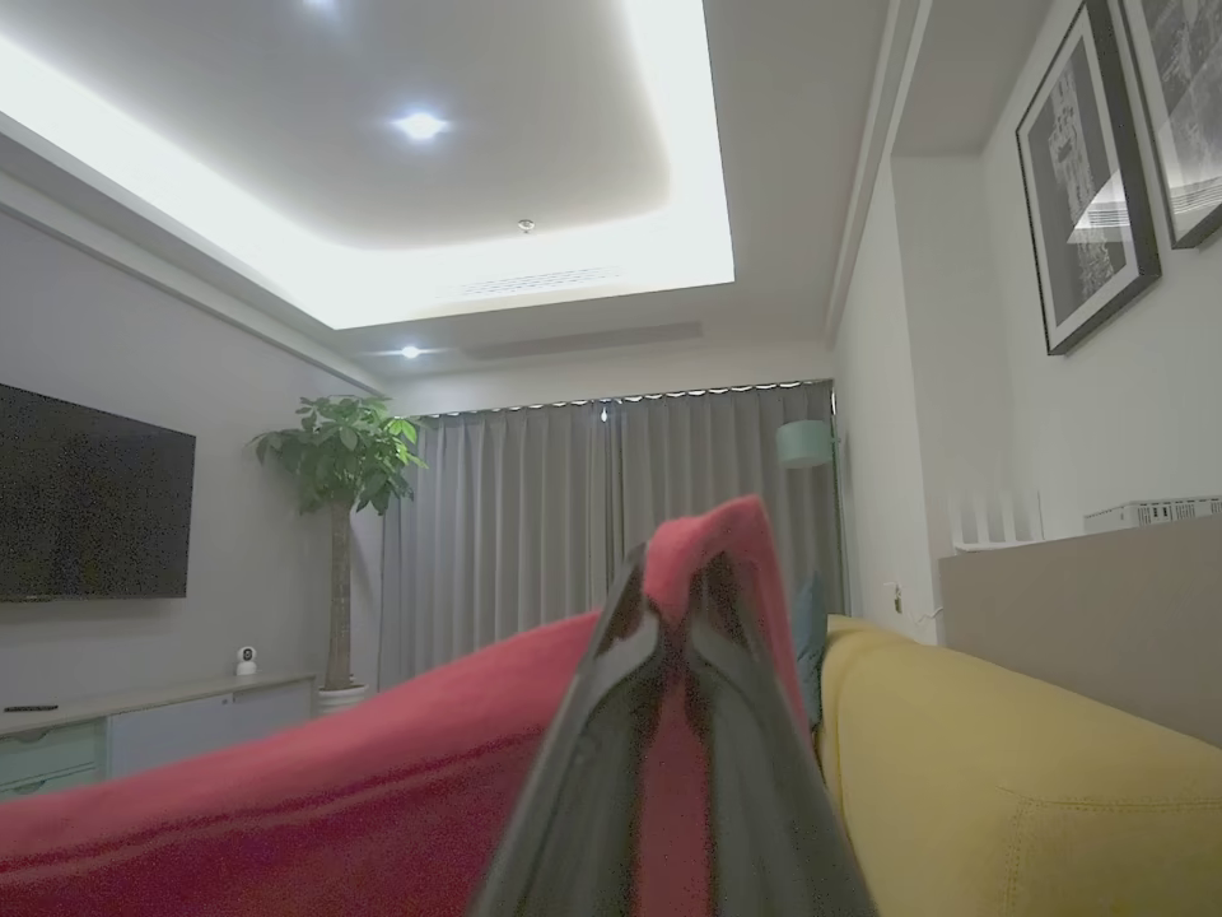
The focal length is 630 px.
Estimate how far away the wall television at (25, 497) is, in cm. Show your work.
True size ≈ 72.0 cm
Edge pixels: (25, 391), (25, 600)
Size in pixels = 600 - 391 = 209 px
Depth = focal length × true size / size in pixels = 630 × 72.0 / 209 = 217.0 cm
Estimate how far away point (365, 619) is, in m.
3.871
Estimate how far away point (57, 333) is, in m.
2.270
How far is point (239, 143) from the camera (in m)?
2.375
